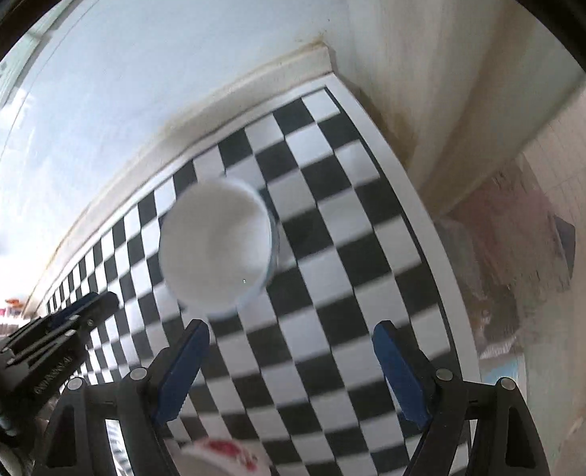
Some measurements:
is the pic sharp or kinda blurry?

a bit soft and blurry

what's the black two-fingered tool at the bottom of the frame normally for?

It's a gripper, used for grasping and moving objects.

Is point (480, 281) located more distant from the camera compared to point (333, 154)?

yep

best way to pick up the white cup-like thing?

Grip it gently around its sides and keep it level in case there's something in it.

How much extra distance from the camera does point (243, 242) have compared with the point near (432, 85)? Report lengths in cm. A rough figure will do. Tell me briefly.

Roughly 10 cm.

